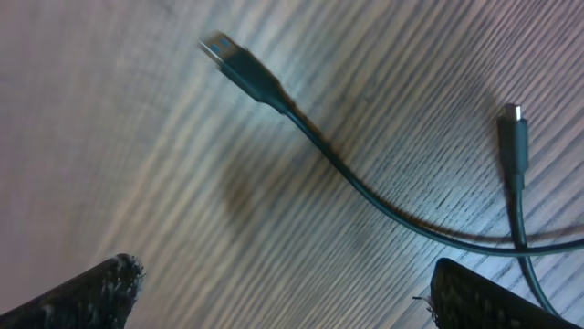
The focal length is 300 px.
Euclidean distance to the stray plug seen at <232, 59> from fingertips: 9.7 cm.
